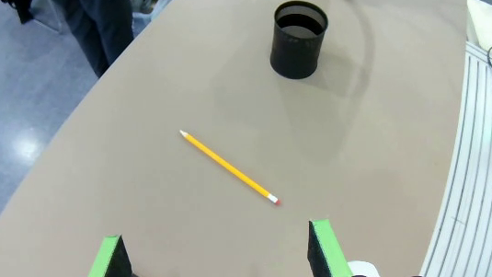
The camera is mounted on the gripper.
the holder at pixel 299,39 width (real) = 7 cm
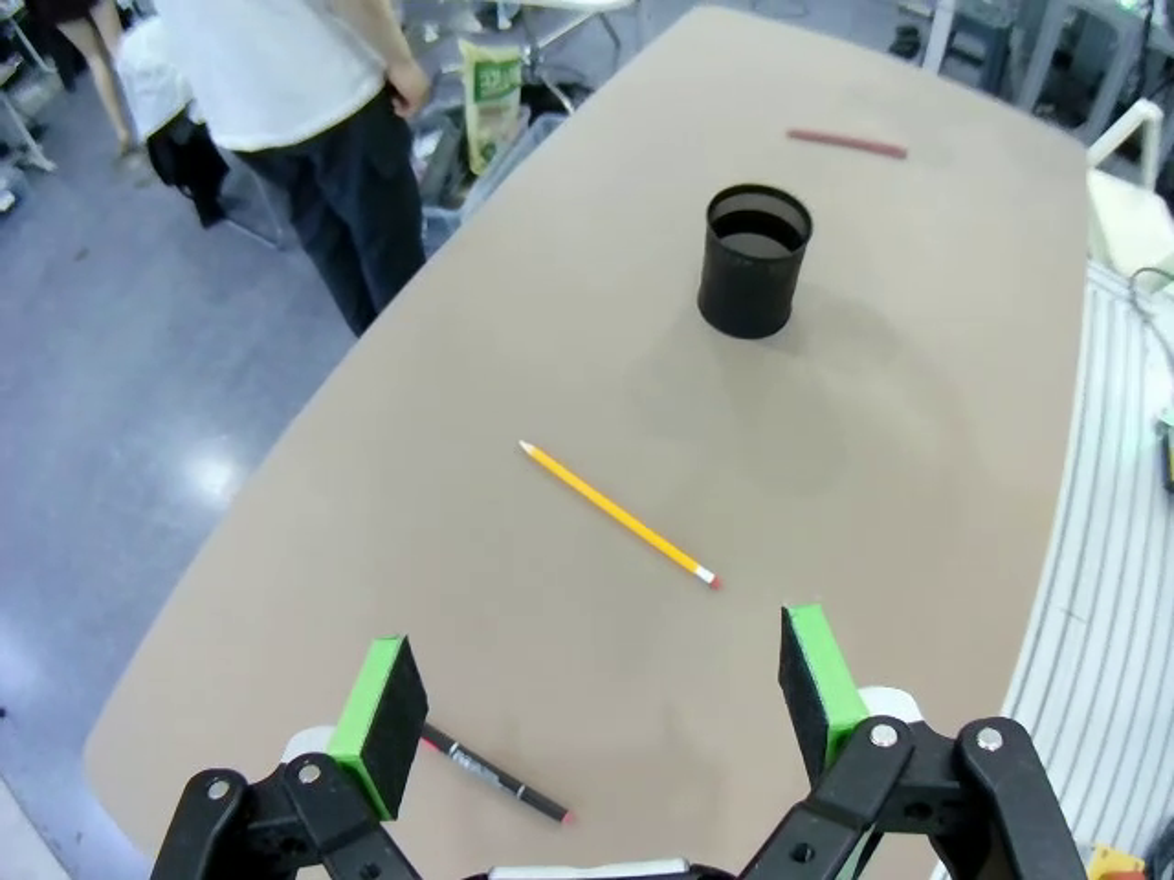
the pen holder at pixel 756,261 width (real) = 7 cm
